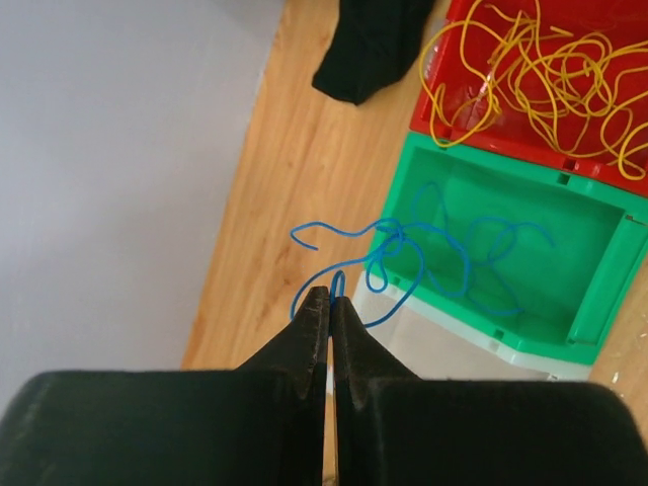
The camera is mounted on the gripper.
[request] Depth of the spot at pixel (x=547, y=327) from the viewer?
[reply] Around 12.8 inches
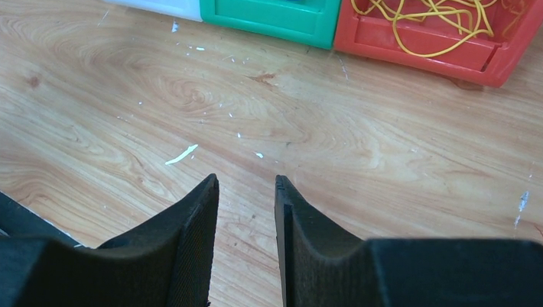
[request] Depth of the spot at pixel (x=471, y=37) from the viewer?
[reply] Around 8.6 inches
